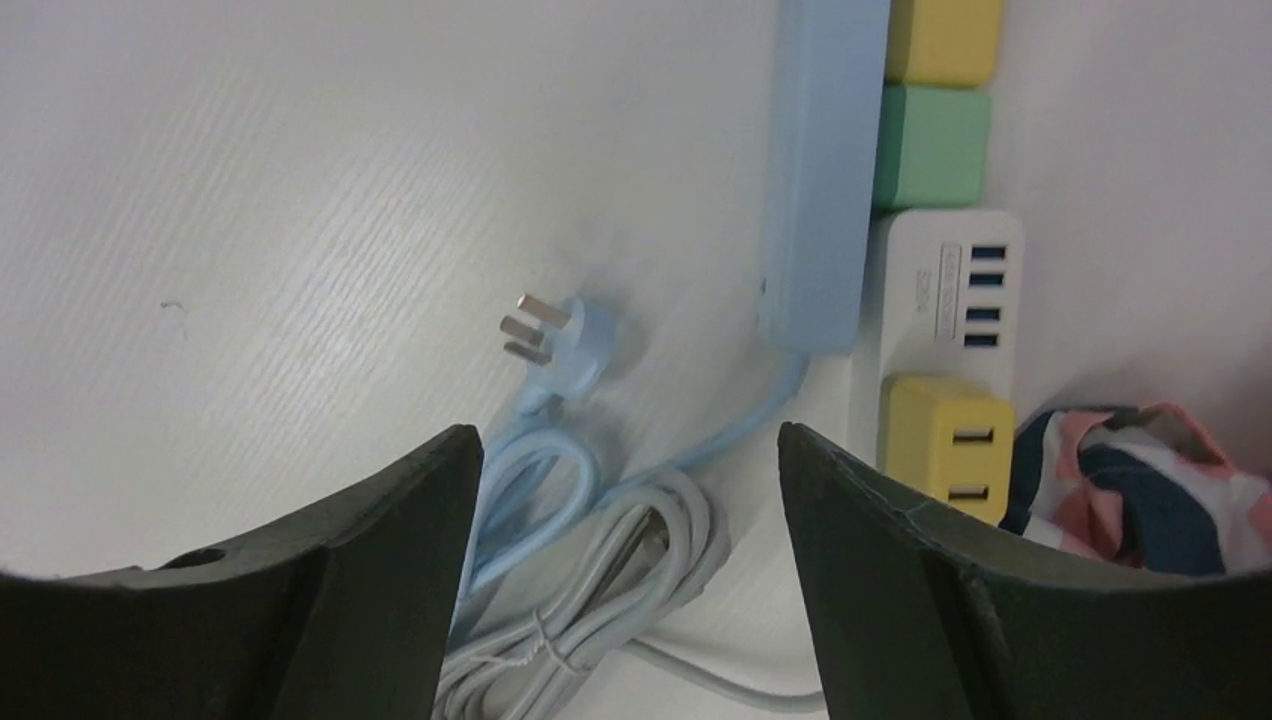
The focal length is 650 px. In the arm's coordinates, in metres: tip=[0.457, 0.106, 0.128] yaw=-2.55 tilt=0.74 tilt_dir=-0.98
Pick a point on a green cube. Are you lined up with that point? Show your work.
Green cube: pixel (930, 146)
Going straight down, the gripper lands at: (627, 362)
Error right in the picture: about 0.105 m
Error up in the picture: about 0.080 m
Picture right, in the arm's axes = (cos(yaw), sin(yaw)) = (cos(-2.55), sin(-2.55)) = (-0.830, -0.558)
Picture up, in the arm's axes = (-sin(yaw), cos(yaw)) = (0.558, -0.830)
Move = error right * picture right + error up * picture up = 0.105 * (-0.830, -0.558) + 0.080 * (0.558, -0.830) = (-0.043, -0.125) m
New position = tip + move = (0.457, 0.106) + (-0.043, -0.125) = (0.414, -0.019) m
Distance to move = sqrt((-0.043)^2 + (-0.125)^2) = 0.132 m
Lined up (within 0.02 m)? 0.132 >= 0.02, so no
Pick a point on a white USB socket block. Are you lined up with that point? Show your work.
White USB socket block: pixel (948, 285)
Going straight down, the gripper lands at: (627, 362)
Error right in the picture: about 0.113 m
Error up in the picture: about 0.032 m
Picture right, in the arm's axes = (cos(yaw), sin(yaw)) = (cos(-2.55), sin(-2.55)) = (-0.830, -0.558)
Picture up, in the arm's axes = (-sin(yaw), cos(yaw)) = (0.558, -0.830)
Move = error right * picture right + error up * picture up = 0.113 * (-0.830, -0.558) + 0.032 * (0.558, -0.830) = (-0.076, -0.090) m
New position = tip + move = (0.457, 0.106) + (-0.076, -0.090) = (0.381, 0.016) m
Distance to move = sqrt((-0.076)^2 + (-0.090)^2) = 0.118 m
Lined up (within 0.02 m)? 0.118 >= 0.02, so no
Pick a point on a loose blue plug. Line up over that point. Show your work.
Loose blue plug: pixel (563, 333)
Going straight down, the gripper lands at: (627, 362)
Error right in the picture: about -0.024 m
Error up in the picture: about 0.014 m
Picture right, in the arm's axes = (cos(yaw), sin(yaw)) = (cos(-2.55), sin(-2.55)) = (-0.830, -0.558)
Picture up, in the arm's axes = (-sin(yaw), cos(yaw)) = (0.558, -0.830)
Move = error right * picture right + error up * picture up = -0.024 * (-0.830, -0.558) + 0.014 * (0.558, -0.830) = (0.028, 0.002) m
New position = tip + move = (0.457, 0.106) + (0.028, 0.002) = (0.485, 0.108) m
Distance to move = sqrt(0.028^2 + 0.002^2) = 0.028 m
Lined up already (within 0.02 m)? 0.028 >= 0.02, so no
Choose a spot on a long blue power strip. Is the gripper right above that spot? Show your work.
Long blue power strip: pixel (822, 165)
Going straight down, the gripper lands at: (627, 362)
Error right in the picture: about 0.062 m
Error up in the picture: about 0.071 m
Picture right, in the arm's axes = (cos(yaw), sin(yaw)) = (cos(-2.55), sin(-2.55)) = (-0.830, -0.558)
Picture up, in the arm's axes = (-sin(yaw), cos(yaw)) = (0.558, -0.830)
Move = error right * picture right + error up * picture up = 0.062 * (-0.830, -0.558) + 0.071 * (0.558, -0.830) = (-0.012, -0.094) m
New position = tip + move = (0.457, 0.106) + (-0.012, -0.094) = (0.445, 0.012) m
Distance to move = sqrt((-0.012)^2 + (-0.094)^2) = 0.095 m
Lined up (within 0.02 m)? 0.095 >= 0.02, so no
